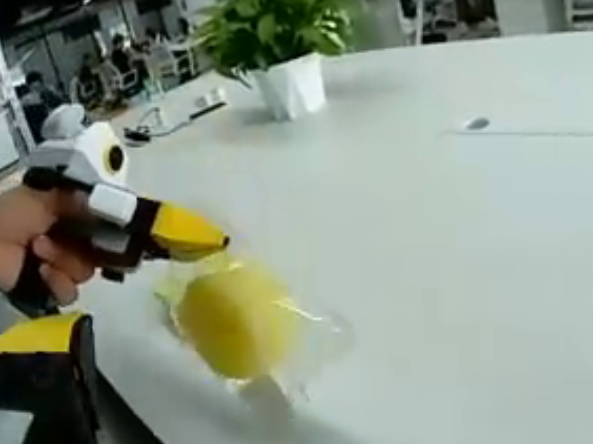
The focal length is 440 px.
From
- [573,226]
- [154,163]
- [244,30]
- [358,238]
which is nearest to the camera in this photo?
[573,226]

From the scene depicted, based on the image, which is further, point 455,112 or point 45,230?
point 455,112

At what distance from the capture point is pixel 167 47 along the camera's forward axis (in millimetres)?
5801

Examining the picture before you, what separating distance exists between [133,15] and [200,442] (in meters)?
6.611

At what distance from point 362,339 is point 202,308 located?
5.77 inches

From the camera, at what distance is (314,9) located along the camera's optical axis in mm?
831

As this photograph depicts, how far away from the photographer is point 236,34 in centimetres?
85.5

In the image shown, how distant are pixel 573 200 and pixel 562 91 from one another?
0.339 meters

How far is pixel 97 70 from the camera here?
570.0 cm

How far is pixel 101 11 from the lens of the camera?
17.913 feet

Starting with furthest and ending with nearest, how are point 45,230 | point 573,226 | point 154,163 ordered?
point 154,163, point 573,226, point 45,230

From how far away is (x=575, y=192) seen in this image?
40.8cm

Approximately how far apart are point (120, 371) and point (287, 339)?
0.240 meters

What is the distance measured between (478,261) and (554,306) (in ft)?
0.305

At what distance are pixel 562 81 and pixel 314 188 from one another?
48.8cm

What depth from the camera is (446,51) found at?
106.1cm

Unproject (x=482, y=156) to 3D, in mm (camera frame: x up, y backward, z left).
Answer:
(81, -544, -244)

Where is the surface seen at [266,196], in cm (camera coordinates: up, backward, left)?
(3.7, -66.4, 4.6)

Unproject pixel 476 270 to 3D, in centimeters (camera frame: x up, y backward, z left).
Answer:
(-4.9, -37.9, -16.0)

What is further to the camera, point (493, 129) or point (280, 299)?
point (493, 129)

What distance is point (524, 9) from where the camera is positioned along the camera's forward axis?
102.57 inches

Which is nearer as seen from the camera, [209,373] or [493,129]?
[209,373]

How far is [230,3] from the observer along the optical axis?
84.5 centimetres
